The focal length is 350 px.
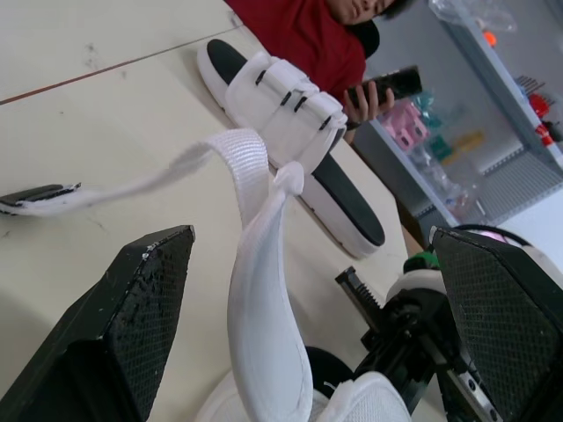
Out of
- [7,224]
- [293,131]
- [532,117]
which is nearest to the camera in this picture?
[7,224]

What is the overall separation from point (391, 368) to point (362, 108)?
2.255 ft

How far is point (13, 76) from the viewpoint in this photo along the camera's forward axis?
0.163 meters

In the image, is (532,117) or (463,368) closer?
(463,368)

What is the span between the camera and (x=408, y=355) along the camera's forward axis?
19.4 centimetres

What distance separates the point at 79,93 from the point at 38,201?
3.25 inches

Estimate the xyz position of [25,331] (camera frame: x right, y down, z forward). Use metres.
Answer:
(-0.083, 0.039, 0.111)

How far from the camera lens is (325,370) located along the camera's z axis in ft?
0.605

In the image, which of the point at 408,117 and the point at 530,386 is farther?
the point at 408,117

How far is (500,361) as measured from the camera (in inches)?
2.78

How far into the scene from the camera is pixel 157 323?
7.3 centimetres

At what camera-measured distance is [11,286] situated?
4.53 inches

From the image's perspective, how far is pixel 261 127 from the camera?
29.7 cm

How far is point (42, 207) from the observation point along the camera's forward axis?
137mm

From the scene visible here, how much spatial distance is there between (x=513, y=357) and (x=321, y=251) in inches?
9.41

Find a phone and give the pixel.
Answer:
(387, 83)

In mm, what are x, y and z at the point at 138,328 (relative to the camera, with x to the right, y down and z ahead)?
(-27, 22, 65)

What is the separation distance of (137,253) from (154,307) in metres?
0.012
